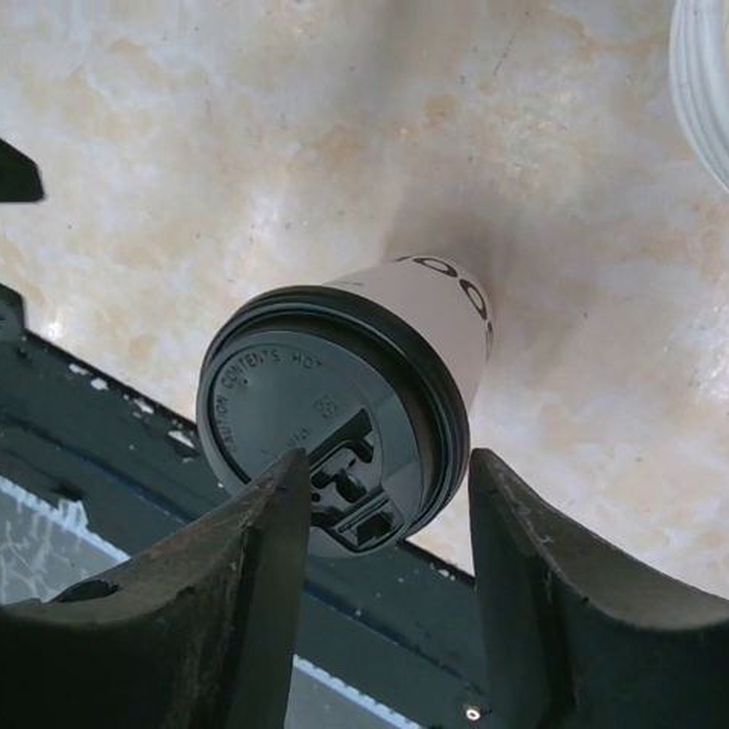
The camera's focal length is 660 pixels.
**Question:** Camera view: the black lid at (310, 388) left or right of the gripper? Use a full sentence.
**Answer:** For alignment with the black lid at (310, 388), the direction of travel is left.

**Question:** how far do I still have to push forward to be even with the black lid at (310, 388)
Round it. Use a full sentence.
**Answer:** The forward offset of the black lid at (310, 388) from the gripper's fingertips along the gripper's axis is 4 cm.

